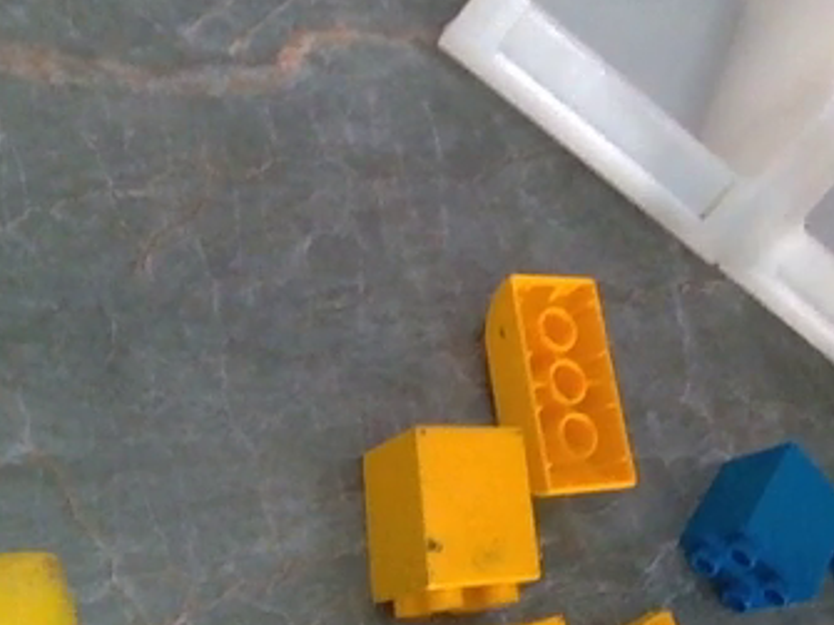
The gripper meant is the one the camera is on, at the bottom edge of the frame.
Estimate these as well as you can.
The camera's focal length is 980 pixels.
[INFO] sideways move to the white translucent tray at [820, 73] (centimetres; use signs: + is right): 9.5
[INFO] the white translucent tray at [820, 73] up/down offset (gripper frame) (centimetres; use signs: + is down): 2.5
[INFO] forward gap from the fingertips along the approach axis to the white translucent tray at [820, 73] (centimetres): 26.4
